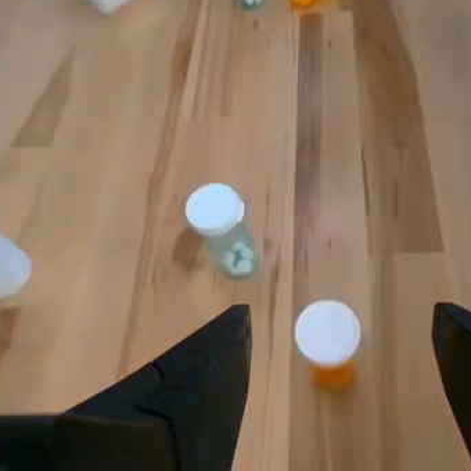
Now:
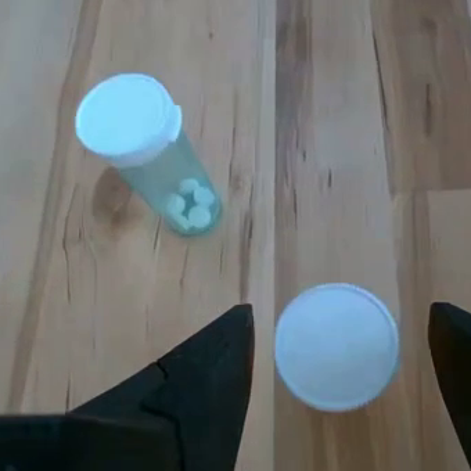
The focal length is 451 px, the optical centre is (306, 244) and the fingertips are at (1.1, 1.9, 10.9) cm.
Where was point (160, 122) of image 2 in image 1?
[233, 211]
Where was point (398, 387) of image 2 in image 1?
[368, 378]
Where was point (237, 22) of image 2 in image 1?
[270, 139]
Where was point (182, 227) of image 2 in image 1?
[232, 273]
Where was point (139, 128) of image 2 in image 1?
[221, 215]
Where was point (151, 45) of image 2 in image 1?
[211, 153]
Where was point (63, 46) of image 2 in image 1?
[151, 151]
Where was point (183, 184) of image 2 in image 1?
[234, 245]
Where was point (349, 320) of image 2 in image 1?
[335, 330]
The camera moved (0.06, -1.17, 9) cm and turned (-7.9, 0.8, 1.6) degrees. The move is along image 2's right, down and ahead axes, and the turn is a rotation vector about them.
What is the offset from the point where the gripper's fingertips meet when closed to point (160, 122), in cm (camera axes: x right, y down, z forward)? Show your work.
Same point in image 1: (233, 211)
Lens distortion: small
Corrected for the turn = (233, 211) rotated by (7.9, -0.8, -1.6) degrees = (223, 149)
Parallax in x = 223 − 160 = 63 px
Pixels from centre = 223 − 306 = -83 px
Depth = (focal length × move right − pixels from centre × move ahead) ÷ parallax = (451 × 0.06 − (-83) × 9) ÷ 63 = (27.06 − (-747)) ÷ 63 = 774.06 ÷ 63 = 12.3 cm
Right of the camera = (x − centre x) × depth ÷ focal length = (160 − 306) × 12.3 ÷ 451 = -4.0 cm
Down from the camera = (y − centre y) × depth ÷ focal length = (122 − 244) × 12.3 ÷ 451 = -3.3 cm
Offset = (right, down, depth) − fingertips = (-4.0, -3.3, 12.3) − (1.1, 1.9, 10.9) = (-5.1, -5.2, 1.4) cm
Between the fingers? no
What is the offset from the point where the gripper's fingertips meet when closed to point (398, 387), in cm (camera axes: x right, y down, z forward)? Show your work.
Same point in image 1: (368, 378)
Lens distortion: small
Corrected for the turn = (368, 378) rotated by (7.9, -0.8, -1.6) degrees = (363, 311)
Parallax in y = 311 − 387 = -76 px
Pixels from centre = 311 − 244 = 67 px
Depth = (focal length × move down − pixels from centre × move ahead) ÷ parallax = (451 × (-1.17) − 67 × 9) ÷ (-76) = (-527.67 − 603) ÷ (-76) = -1130.67 ÷ (-76) = 14.9 cm
Right of the camera = (x − centre x) × depth ÷ focal length = (398 − 306) × 14.9 ÷ 451 = 3.0 cm
Down from the camera = (y − centre y) × depth ÷ focal length = (387 − 244) × 14.9 ÷ 451 = 4.7 cm
Offset = (right, down, depth) − fingertips = (3.0, 4.7, 14.9) − (1.1, 1.9, 10.9) = (1.9, 2.8, 4.0) cm
Between the fingers? no
